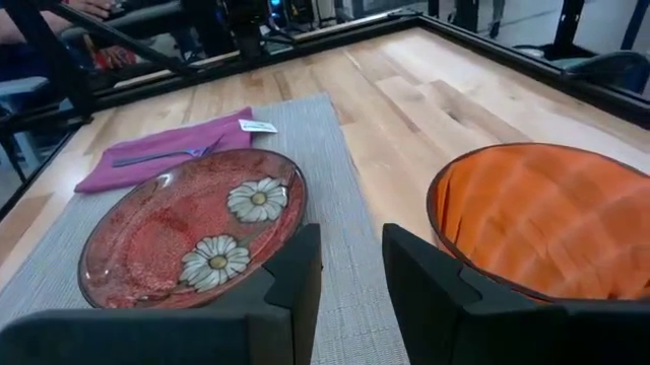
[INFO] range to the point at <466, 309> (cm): 5.7
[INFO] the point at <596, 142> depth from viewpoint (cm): 31.8
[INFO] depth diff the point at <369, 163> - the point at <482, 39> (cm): -19.3
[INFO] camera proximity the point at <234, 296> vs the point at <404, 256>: point at <234, 296>
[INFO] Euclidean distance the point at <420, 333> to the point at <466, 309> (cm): 2.2
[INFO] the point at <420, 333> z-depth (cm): 7.5
